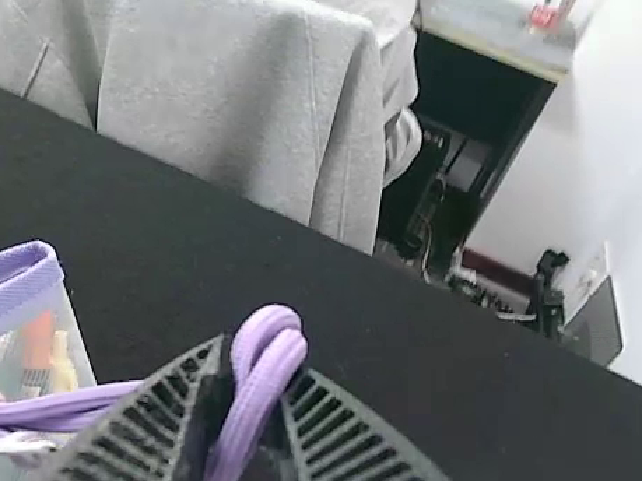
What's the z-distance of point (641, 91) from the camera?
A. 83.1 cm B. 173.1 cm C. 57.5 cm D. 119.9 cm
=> B. 173.1 cm
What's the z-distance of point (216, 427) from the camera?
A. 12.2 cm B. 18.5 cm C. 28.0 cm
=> A. 12.2 cm
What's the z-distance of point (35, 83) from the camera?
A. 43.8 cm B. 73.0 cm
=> B. 73.0 cm
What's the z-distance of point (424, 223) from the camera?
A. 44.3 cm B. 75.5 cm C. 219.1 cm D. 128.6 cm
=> C. 219.1 cm
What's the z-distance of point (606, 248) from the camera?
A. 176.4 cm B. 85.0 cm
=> A. 176.4 cm
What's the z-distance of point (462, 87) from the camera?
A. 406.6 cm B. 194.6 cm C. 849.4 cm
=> B. 194.6 cm
